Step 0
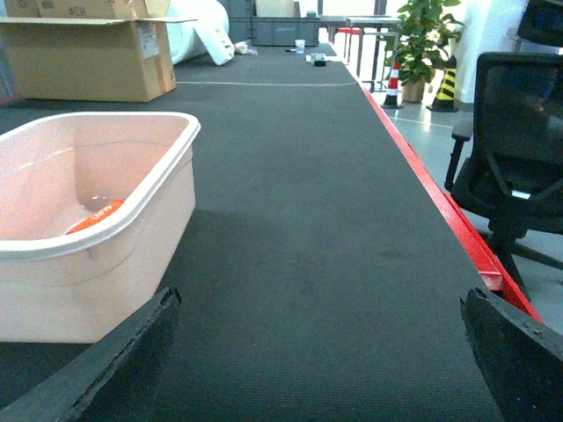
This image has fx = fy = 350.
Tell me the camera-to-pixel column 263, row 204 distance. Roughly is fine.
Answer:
about 60 cm
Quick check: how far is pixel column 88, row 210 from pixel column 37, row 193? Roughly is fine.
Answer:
about 9 cm
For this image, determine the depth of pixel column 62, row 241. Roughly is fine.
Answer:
about 24 cm
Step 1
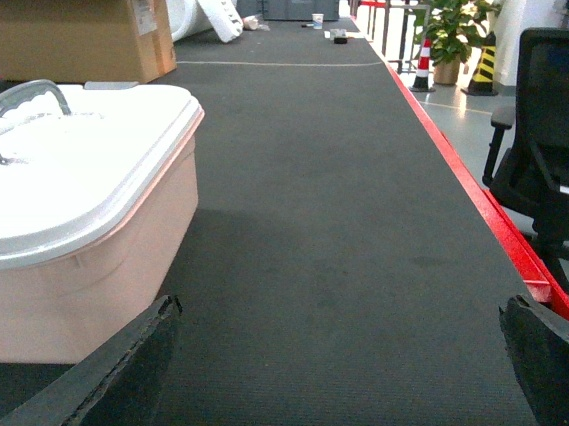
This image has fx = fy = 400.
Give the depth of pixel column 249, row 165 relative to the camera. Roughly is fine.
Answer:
about 71 cm
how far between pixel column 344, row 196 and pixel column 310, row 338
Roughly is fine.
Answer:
about 29 cm
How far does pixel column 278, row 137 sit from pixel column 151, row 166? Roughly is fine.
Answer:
about 52 cm
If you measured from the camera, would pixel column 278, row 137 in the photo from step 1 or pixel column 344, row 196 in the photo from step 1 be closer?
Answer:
pixel column 344, row 196 in the photo from step 1
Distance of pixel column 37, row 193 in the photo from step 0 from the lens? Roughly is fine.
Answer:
about 47 cm
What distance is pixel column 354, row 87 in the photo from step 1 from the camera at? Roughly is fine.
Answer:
about 120 cm
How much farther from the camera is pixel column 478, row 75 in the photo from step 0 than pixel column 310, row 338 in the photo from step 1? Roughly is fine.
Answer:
83 cm
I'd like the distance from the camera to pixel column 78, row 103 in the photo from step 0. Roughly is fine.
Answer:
about 119 cm
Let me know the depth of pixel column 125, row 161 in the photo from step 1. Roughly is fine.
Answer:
about 32 cm
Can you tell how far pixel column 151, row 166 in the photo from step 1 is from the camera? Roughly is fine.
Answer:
about 33 cm
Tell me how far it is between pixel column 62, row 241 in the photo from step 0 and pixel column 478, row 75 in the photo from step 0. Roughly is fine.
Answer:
about 135 cm
